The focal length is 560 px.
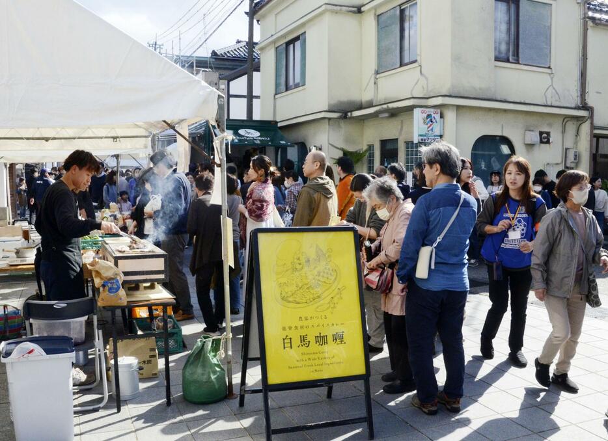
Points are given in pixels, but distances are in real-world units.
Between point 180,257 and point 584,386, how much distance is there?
183 inches

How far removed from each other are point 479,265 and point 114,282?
856 cm

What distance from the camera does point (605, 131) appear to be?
54.5ft

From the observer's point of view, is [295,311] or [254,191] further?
[254,191]

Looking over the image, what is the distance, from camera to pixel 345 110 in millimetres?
16359

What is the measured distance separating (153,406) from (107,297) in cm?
95

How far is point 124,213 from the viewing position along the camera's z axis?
11.2m

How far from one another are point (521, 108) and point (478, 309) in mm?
8191

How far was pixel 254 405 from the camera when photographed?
4500mm

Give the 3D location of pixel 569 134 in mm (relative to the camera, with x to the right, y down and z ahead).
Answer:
(7406, -2384, 15609)

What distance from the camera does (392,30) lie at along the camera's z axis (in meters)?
15.0

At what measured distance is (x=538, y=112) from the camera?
14602 mm

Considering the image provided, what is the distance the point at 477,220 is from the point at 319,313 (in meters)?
2.32

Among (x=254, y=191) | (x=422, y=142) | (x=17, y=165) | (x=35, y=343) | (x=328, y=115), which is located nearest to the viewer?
(x=35, y=343)

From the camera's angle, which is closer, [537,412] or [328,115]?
[537,412]

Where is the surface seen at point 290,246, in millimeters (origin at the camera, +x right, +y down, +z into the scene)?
(-103, 189, 4117)

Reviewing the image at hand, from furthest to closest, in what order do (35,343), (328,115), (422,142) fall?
(328,115), (422,142), (35,343)

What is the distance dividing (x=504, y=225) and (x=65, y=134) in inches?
271

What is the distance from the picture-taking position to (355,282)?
13.9ft

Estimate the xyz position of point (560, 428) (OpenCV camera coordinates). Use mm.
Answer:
(1860, 1515, 4070)

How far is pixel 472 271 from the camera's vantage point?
10758 mm

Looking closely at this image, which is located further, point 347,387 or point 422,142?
point 422,142

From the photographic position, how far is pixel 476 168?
46.9 feet
